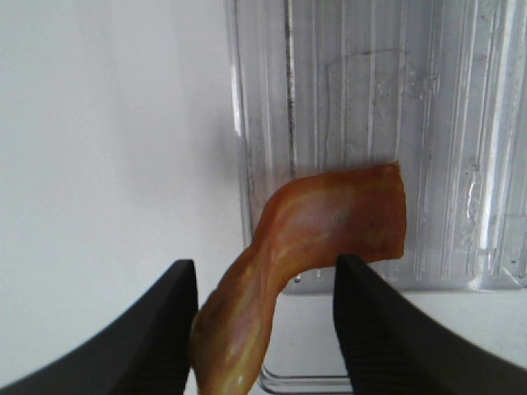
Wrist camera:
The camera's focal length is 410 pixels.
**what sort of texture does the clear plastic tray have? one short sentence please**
it has raised straight ridges running along it.

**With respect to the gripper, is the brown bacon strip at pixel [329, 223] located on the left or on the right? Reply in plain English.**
The brown bacon strip at pixel [329, 223] is positioned to the gripper's right.

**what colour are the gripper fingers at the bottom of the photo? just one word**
black

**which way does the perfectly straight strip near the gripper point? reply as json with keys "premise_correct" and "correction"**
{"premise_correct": false, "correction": "the strip isn't straight, it's curved and wavy"}

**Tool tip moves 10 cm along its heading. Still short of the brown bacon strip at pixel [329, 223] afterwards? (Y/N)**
N

